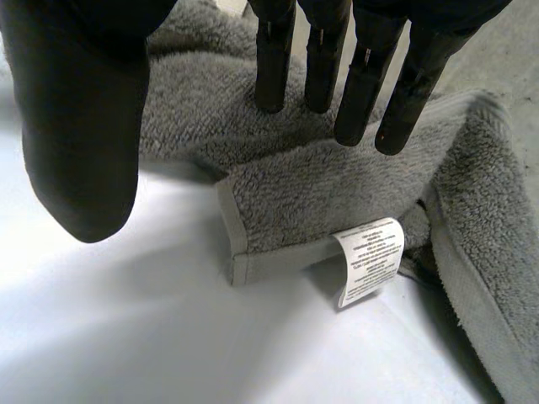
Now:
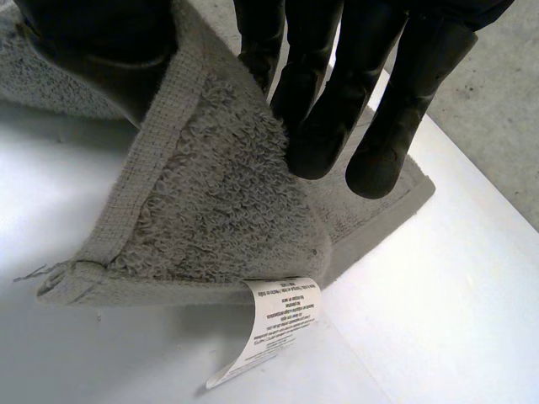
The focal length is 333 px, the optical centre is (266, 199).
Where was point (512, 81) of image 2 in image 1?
out of view
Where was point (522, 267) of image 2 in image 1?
out of view
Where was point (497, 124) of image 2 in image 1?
out of view
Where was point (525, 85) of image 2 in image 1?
out of view
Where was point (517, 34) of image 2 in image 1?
out of view
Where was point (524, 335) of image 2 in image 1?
out of view
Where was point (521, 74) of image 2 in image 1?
out of view
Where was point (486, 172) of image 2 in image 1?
out of view
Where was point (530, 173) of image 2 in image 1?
out of view
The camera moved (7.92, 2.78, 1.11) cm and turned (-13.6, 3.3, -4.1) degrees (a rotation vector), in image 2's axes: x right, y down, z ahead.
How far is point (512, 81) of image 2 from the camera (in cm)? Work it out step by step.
Match in image 1: out of view, so can't triangulate
Estimated depth ≈ 53.2 cm
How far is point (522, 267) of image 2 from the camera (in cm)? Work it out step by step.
Match in image 1: out of view, so can't triangulate
Estimated depth ≈ 40.7 cm
